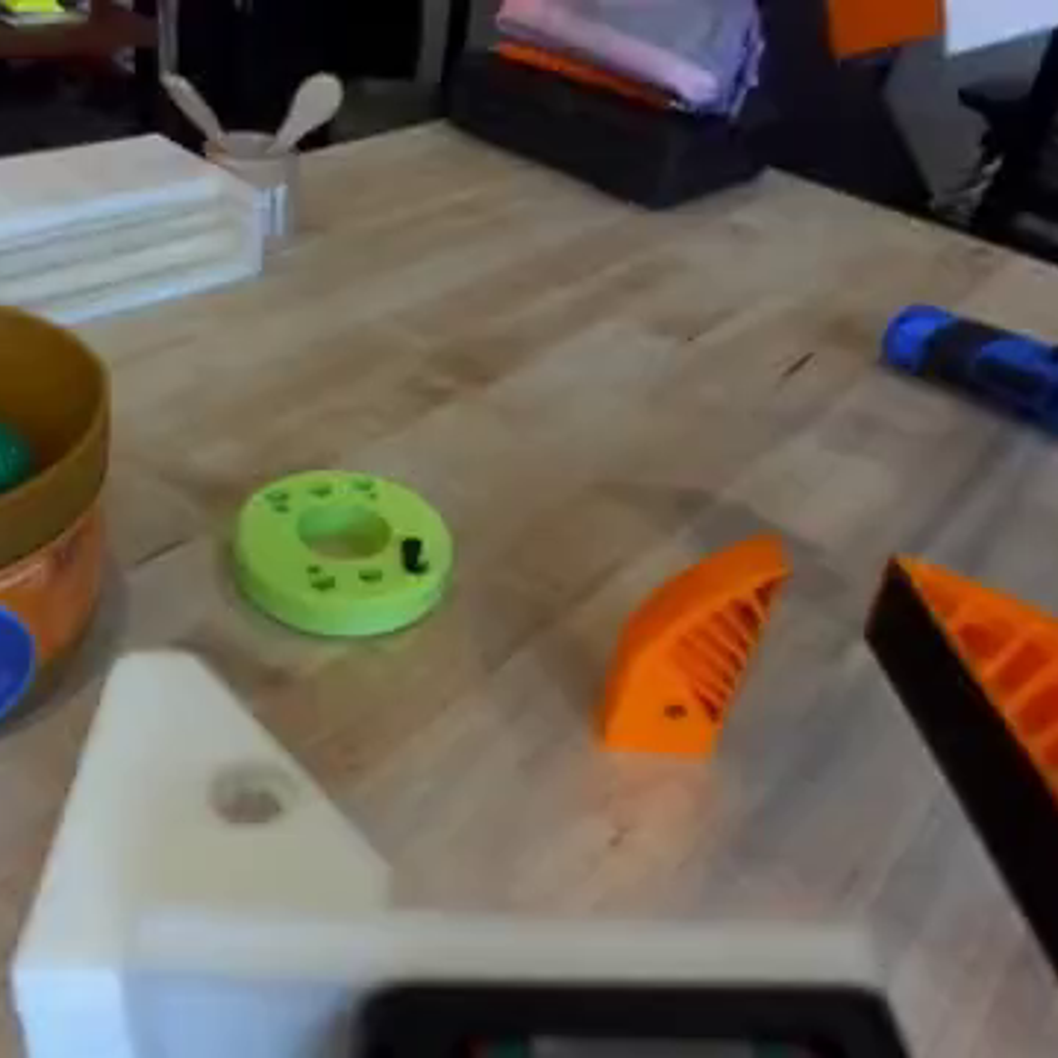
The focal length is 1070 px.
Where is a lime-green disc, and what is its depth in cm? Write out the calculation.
Pixel: (345, 542)
Edge pixels: (236, 553), (451, 553)
Span in pixels = 451 - 236 = 215 px
Actual span ≈ 8.5 cm
Depth = focal length · actual span / span in pixels = 1070 · 8.5 / 215 = 42.3 cm
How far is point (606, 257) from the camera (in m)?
0.748
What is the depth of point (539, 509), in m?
0.494
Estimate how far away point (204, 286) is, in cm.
64.4
